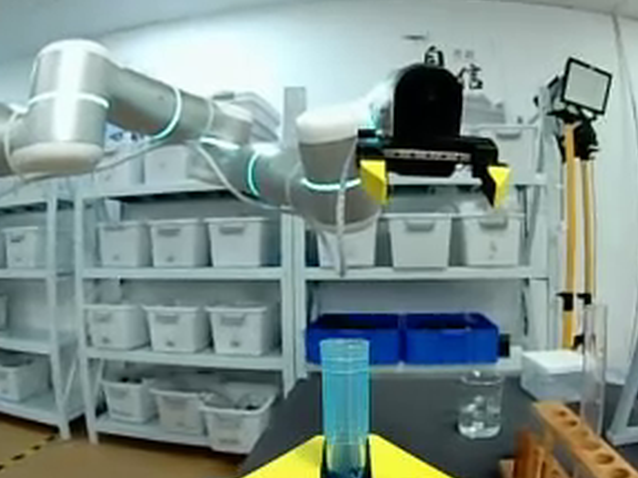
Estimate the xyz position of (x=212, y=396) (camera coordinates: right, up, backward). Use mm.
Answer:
(-524, -753, -2139)

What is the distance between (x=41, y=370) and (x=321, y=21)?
2.872 m

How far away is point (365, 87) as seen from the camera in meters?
2.637

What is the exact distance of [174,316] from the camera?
2.181 metres

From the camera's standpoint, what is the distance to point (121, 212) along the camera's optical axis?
2761 mm

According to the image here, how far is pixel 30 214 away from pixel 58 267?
2.232ft

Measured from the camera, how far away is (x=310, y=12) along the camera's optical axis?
2718 mm

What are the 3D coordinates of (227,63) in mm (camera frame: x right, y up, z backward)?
(-581, 1107, -2777)

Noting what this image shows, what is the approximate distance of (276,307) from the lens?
7.711ft

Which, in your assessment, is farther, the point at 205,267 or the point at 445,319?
the point at 445,319

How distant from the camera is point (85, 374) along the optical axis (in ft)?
7.390

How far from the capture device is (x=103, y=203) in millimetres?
2711

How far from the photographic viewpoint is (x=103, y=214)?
2720 millimetres

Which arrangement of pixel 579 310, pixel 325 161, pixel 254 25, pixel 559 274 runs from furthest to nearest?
pixel 254 25
pixel 579 310
pixel 559 274
pixel 325 161

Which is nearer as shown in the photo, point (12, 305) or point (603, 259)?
point (603, 259)

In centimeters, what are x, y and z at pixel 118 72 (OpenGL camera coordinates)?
(-30.2, 25.3, -63.0)

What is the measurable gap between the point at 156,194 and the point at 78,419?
1479 millimetres

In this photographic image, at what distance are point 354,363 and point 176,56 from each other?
10.328ft

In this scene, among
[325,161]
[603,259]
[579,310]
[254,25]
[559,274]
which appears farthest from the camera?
[254,25]

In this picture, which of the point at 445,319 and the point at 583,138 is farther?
the point at 445,319

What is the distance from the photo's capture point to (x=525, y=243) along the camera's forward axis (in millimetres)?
2268

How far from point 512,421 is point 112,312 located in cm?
206.3

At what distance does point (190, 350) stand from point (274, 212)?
833 mm
